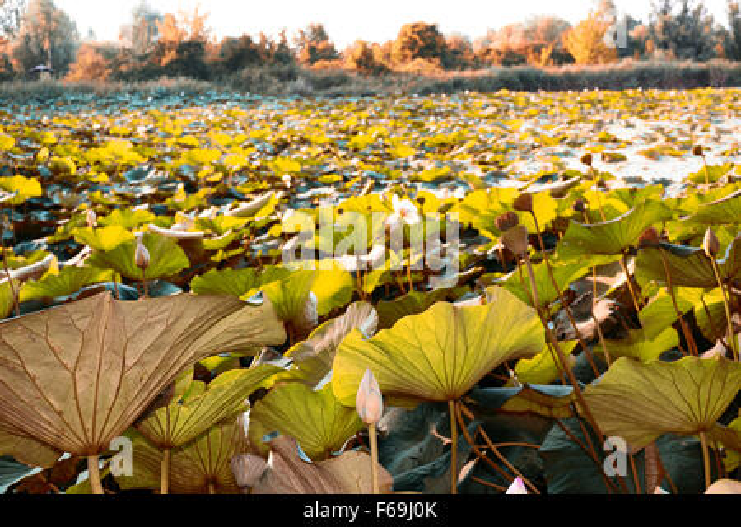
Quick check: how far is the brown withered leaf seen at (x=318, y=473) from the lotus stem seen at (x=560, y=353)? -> ~0.54m
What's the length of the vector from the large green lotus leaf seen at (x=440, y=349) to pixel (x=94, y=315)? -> ~0.64m
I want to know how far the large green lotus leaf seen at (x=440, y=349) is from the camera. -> ~1.54m
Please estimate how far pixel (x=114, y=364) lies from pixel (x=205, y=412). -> ~0.25m
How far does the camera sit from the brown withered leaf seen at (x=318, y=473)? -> ~1.37m
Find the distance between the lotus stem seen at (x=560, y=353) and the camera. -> ~1.56m
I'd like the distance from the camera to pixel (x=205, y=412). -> ~1.54m
